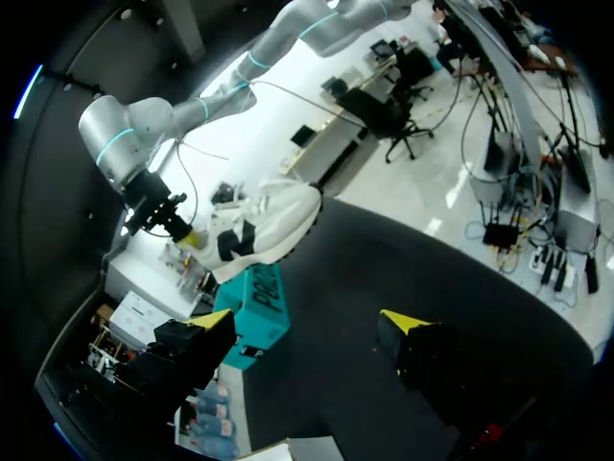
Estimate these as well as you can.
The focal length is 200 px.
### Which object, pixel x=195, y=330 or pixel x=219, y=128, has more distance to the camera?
pixel x=219, y=128

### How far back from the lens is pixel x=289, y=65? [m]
2.52

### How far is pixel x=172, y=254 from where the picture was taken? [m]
3.08

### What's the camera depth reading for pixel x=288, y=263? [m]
0.82

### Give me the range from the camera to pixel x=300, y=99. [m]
2.76

